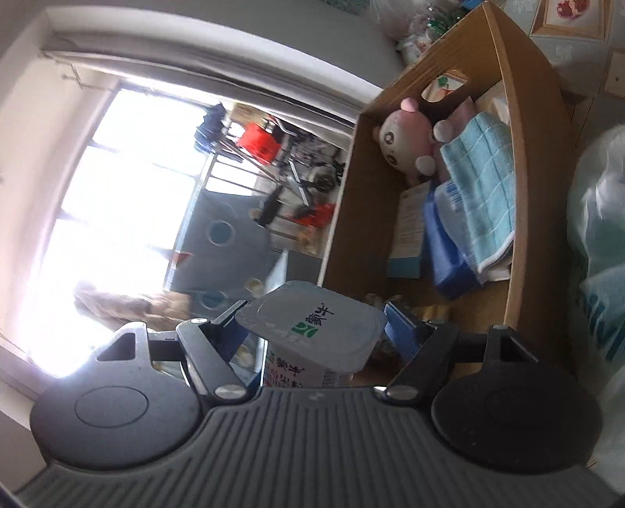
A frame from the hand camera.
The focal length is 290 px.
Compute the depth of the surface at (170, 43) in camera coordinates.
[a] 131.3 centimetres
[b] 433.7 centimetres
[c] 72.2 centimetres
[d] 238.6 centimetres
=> a
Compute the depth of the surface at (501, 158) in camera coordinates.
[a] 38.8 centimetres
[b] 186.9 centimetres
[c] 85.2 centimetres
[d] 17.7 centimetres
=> d
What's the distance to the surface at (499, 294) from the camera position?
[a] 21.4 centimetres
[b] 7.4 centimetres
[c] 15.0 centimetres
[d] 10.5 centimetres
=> a
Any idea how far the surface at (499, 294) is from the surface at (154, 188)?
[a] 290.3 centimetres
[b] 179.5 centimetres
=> a
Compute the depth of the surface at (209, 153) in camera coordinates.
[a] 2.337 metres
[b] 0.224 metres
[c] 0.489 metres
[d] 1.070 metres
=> a
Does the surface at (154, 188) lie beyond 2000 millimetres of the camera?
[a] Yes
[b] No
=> a
